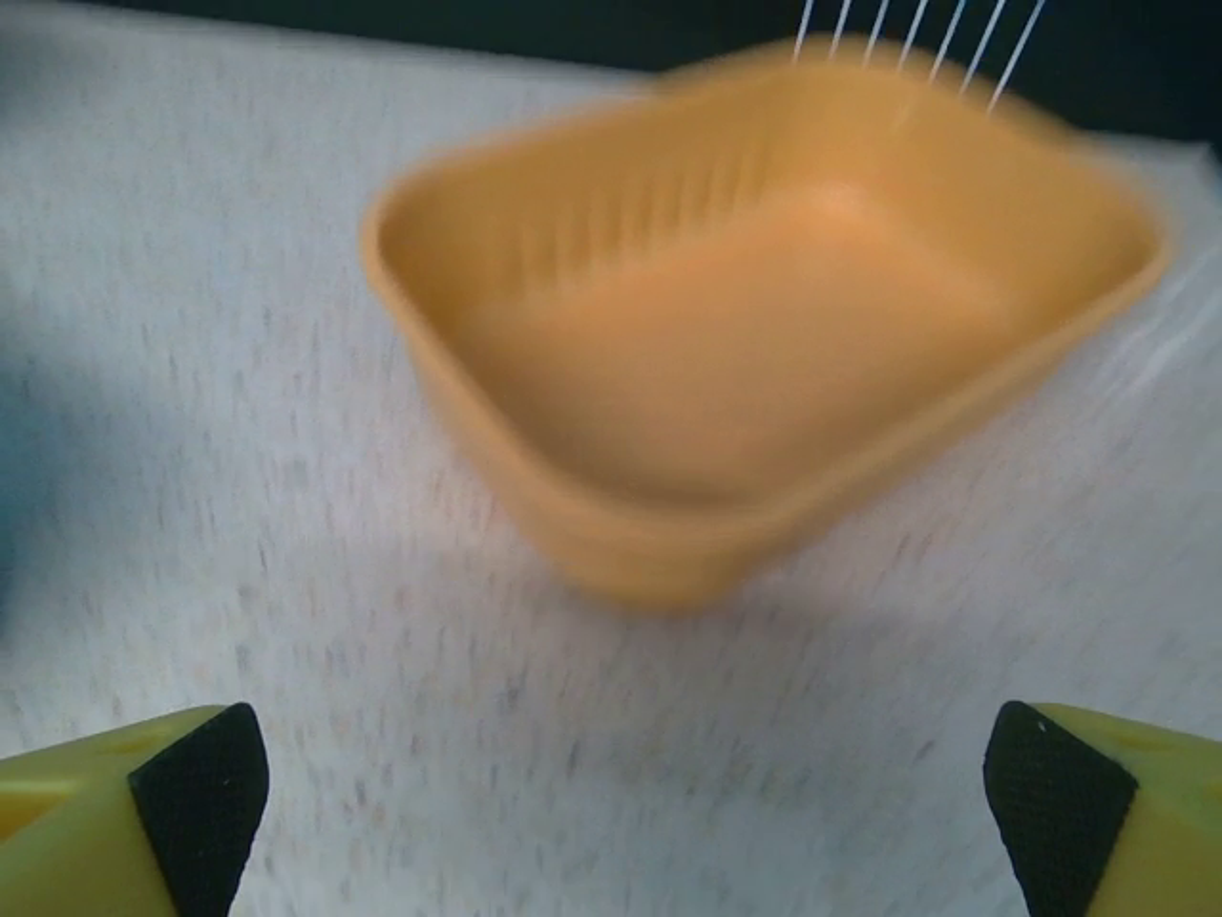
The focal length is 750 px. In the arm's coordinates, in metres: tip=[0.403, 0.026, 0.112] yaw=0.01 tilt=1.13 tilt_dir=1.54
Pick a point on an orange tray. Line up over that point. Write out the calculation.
Orange tray: at (449, 220)
Where the gripper would land: (589, 889)
Error right in the image ≈ -0.052 m
Error up in the image ≈ 0.188 m
Image right, in the arm's axes = (cos(yaw), sin(yaw)) = (cos(0.01), sin(0.01)) = (1.000, 0.010)
Image up, in the arm's axes = (-sin(yaw), cos(yaw)) = (-0.010, 1.000)
Move = error right × image right + error up × image up = -0.052 × (1.000, 0.010) + 0.188 × (-0.010, 1.000) = (-0.054, 0.187) m
New position = tip + move = (0.403, 0.026) + (-0.054, 0.187) = (0.349, 0.213) m
Distance to move = √((-0.054)² + 0.187²) = 0.195 m
Lined up already (within 0.02 m)? 0.195 ≥ 0.02, so no
